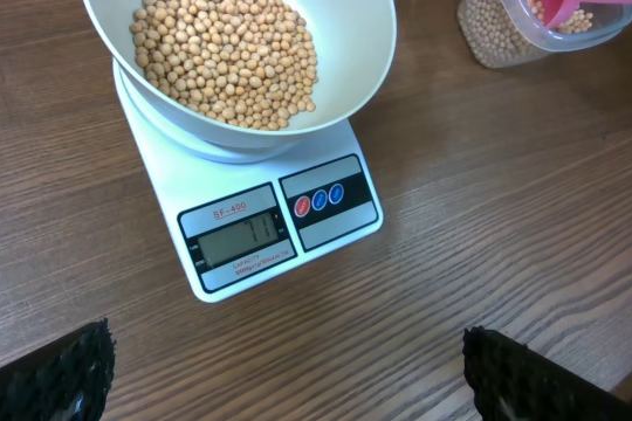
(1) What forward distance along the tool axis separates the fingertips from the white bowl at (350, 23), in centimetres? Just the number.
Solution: 21.0
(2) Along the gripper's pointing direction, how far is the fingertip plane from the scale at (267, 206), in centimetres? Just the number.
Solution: 16.6
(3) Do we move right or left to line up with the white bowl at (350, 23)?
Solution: right
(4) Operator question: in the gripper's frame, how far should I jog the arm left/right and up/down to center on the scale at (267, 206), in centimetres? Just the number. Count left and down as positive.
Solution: [2.1, 4.0]
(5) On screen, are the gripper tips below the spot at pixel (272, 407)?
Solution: no
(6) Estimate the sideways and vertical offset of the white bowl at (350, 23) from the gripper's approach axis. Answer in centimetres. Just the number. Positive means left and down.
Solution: [-3.4, -7.3]
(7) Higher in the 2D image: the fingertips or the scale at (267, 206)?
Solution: the scale at (267, 206)
